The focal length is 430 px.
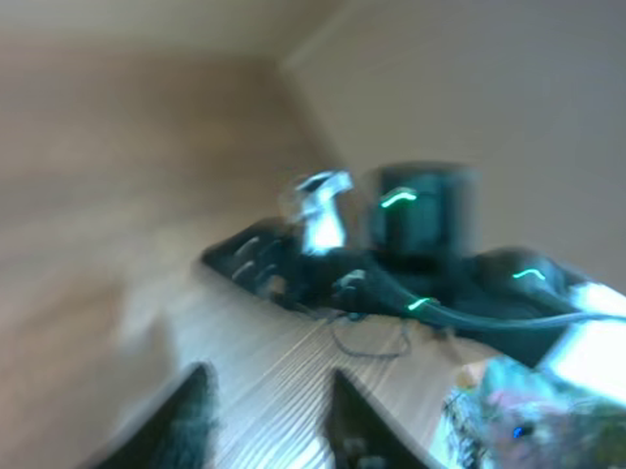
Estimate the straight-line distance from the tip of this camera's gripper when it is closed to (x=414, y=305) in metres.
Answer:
0.247

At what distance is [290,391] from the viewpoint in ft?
1.808

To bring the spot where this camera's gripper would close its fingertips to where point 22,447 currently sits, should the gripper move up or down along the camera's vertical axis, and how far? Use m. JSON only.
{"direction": "down", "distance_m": 0.135}

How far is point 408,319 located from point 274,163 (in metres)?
0.521

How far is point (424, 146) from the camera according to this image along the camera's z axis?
923mm

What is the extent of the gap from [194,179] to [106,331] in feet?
0.899

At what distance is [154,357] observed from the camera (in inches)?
17.00

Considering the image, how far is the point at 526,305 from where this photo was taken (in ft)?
0.964

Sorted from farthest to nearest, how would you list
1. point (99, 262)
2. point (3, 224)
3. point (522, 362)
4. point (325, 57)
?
point (325, 57) > point (99, 262) > point (3, 224) > point (522, 362)

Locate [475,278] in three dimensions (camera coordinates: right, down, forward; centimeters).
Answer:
(11.7, 3.2, 31.9)

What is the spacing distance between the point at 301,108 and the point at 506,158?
0.452 m

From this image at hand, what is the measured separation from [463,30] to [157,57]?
1.920 ft

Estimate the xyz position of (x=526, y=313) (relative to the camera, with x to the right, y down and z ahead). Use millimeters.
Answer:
(140, 52, 292)

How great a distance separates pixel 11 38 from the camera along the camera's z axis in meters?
0.483

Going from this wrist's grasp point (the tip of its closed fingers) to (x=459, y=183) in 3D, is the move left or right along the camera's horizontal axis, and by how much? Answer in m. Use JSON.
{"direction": "right", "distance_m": 0.114}

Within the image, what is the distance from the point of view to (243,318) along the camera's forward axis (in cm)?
55.1

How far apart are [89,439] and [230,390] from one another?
16.5 cm

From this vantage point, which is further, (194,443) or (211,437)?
(211,437)

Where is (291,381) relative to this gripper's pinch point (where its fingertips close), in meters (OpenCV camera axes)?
(-0.020, 0.161, 0.465)

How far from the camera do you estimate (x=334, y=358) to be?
2.130ft

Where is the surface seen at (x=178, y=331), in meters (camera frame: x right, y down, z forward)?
(-0.153, 0.110, 0.467)

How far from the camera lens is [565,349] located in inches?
11.58

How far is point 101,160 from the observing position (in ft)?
1.634

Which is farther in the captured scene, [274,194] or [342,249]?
[274,194]

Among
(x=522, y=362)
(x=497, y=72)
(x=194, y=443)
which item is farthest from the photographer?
(x=497, y=72)

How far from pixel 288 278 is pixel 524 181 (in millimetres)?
687

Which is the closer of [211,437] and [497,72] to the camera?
[211,437]
